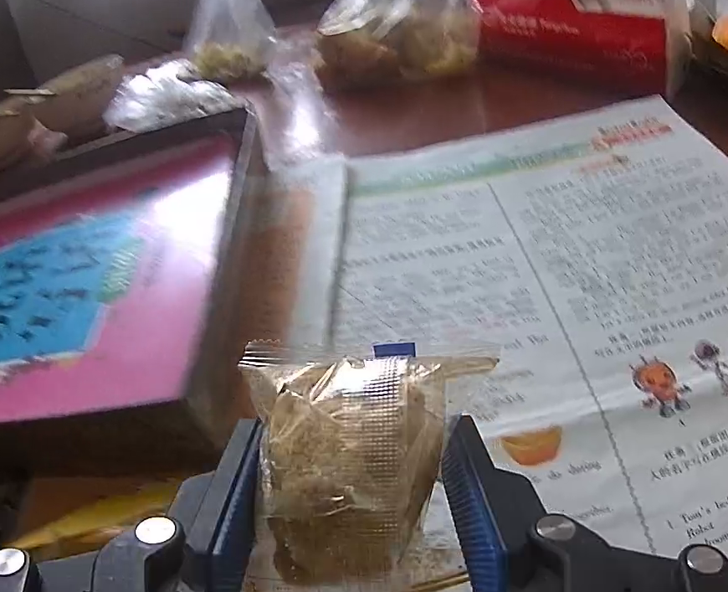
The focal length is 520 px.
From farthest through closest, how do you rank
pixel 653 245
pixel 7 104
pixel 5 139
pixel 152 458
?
1. pixel 7 104
2. pixel 5 139
3. pixel 653 245
4. pixel 152 458

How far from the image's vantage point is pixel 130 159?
12.46 inches

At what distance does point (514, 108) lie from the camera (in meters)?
0.333

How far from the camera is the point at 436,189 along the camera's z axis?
268 millimetres

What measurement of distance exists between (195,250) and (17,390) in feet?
0.359

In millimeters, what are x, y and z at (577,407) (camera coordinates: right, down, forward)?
(73, 38, 161)

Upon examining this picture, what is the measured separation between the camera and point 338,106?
38.0 centimetres

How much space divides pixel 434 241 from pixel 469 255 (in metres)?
0.019

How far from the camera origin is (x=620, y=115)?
27.9 centimetres

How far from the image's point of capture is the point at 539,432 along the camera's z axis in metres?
0.158

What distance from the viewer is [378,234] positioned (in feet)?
0.809

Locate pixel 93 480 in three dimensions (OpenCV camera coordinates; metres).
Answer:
(-0.102, 0.069, 0.166)

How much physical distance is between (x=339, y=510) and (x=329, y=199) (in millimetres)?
201

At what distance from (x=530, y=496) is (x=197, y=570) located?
2.37 inches

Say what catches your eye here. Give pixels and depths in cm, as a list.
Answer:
- brown crumbly snack (351, 467): 9.0 cm
- red tissue pack (573, 23): 32.9 cm

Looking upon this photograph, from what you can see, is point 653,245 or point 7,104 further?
point 7,104

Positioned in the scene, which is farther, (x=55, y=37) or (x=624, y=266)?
(x=55, y=37)

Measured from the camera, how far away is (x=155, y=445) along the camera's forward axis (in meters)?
0.151
